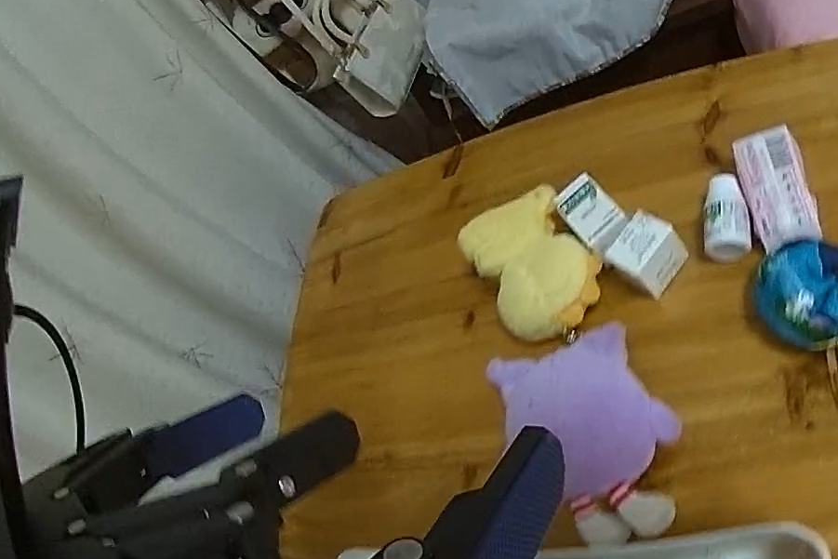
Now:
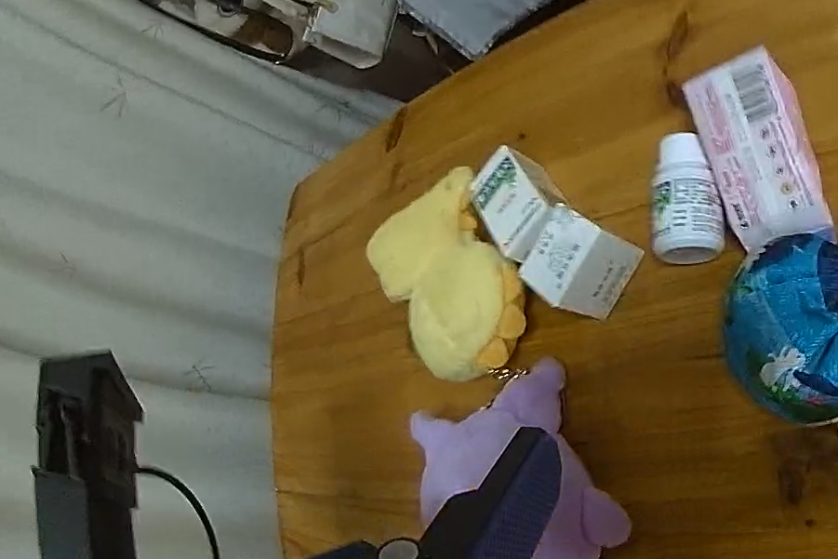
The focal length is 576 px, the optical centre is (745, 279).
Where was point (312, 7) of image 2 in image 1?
[346, 47]
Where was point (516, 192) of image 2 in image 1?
[597, 204]
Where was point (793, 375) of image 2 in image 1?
[806, 309]
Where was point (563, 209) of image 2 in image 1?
[641, 214]
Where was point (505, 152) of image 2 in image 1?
[586, 177]
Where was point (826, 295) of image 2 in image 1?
[824, 265]
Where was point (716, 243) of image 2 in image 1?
[747, 244]
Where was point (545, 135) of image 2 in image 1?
[605, 174]
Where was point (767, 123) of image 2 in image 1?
[786, 170]
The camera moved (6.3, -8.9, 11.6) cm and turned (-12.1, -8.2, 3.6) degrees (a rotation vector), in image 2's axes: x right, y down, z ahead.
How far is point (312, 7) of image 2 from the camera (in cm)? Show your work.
Same point in image 1: (346, 47)
Lens distortion: too large to triangulate
Estimated depth ≈ 59.2 cm
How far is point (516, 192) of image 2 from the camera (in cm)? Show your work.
Same point in image 1: (597, 204)
Lens distortion: too large to triangulate
Estimated depth ≈ 27.7 cm
